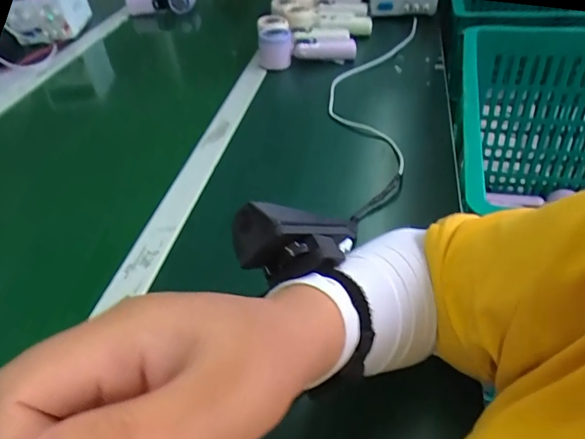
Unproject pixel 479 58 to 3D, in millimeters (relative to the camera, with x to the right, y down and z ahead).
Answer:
(258, -221, 604)

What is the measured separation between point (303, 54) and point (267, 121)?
14.1cm

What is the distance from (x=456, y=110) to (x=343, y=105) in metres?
0.263

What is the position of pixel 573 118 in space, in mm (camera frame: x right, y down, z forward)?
(456, -163, 712)

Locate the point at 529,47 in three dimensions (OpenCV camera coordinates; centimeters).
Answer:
(35.4, -25.8, 65.7)

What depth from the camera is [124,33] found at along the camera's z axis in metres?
1.420

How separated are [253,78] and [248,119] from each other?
8.2cm

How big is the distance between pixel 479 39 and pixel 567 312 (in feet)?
1.510

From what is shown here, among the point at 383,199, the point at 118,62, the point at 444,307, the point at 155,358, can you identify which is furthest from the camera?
the point at 118,62

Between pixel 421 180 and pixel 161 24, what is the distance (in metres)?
0.906

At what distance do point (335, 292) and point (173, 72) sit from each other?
4.577 ft

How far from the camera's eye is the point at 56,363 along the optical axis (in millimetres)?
122

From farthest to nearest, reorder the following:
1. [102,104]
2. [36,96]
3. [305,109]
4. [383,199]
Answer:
[102,104] > [36,96] > [305,109] > [383,199]

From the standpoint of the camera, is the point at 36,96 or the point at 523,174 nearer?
the point at 523,174

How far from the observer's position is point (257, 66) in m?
0.844

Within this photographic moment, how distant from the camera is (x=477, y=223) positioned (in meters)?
0.288

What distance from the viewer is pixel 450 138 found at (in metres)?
0.786

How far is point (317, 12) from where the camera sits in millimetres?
972

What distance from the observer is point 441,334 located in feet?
0.935

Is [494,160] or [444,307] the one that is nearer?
[444,307]

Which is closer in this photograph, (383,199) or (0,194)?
(383,199)

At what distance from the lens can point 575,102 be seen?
0.693m

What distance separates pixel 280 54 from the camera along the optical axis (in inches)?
31.95
